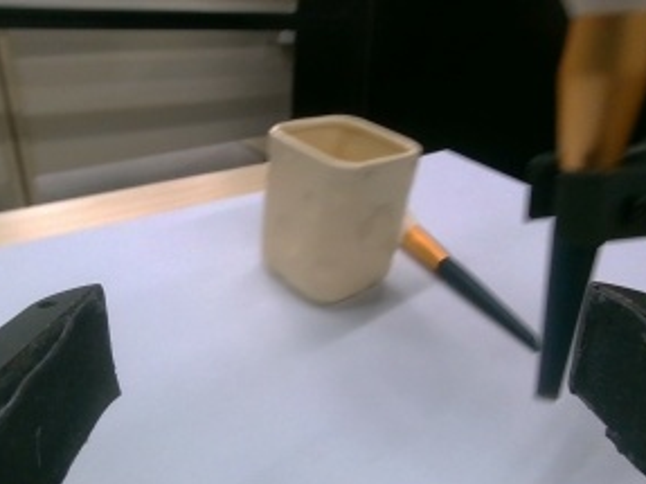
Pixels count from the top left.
Calculate the distance from the gold ferrule at pixel 599,138 to the cup at pixel 341,172. No need to be exact. Tell me briefly.
Answer: roughly 15 cm
Set the gripper width for the cup: how wide is it? No need to be exact. Tell me briefly.
Answer: It's about 9 cm across.
Next: overall length of the cup. No need to be exact. Tell me briefly.
Answer: It measures roughly 14 cm.
What's the camera depth reading for the cup? No need to be exact. Tell me briefly.
Answer: It's about 29 cm away.
Depth to the orange-and-dark stick at pixel 428,253, please. No need to be exact. Tell me briefly.
Answer: 40 cm or so.
